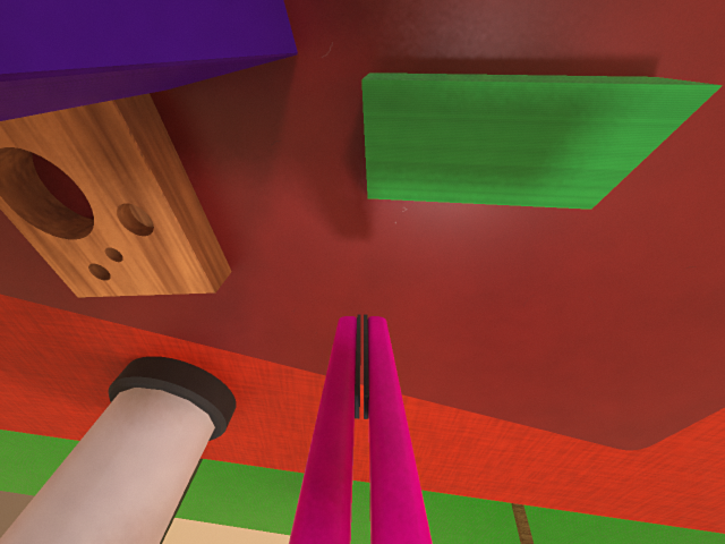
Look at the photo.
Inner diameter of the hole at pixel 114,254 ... 0.3 inches
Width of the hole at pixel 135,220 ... 0.6 inches
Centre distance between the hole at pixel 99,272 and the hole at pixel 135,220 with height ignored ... 1.8 inches
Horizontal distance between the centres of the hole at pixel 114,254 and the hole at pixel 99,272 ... 0.7 inches
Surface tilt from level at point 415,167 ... 29 deg
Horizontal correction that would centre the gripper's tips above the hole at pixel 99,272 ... 5.3 inches
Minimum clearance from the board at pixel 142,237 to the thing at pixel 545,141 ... 3.1 inches
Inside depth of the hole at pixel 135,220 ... 0.3 inches
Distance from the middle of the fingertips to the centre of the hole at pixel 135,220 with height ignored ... 4.1 inches
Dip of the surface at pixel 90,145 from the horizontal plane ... 0 deg
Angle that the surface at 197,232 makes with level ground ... 90 deg
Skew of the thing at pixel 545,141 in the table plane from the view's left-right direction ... 0 deg
